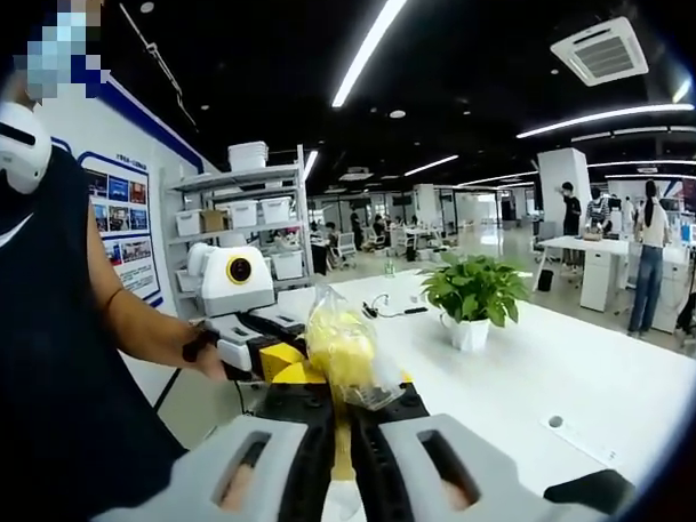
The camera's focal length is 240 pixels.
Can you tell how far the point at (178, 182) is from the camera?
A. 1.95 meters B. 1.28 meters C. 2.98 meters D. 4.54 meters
A
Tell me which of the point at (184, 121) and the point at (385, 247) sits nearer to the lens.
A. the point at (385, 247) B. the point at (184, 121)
B
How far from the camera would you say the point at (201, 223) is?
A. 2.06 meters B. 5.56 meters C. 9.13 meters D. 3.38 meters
A
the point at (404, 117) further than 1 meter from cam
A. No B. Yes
B
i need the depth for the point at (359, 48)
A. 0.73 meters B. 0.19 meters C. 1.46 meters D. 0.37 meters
C
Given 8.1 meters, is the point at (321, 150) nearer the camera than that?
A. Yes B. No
A
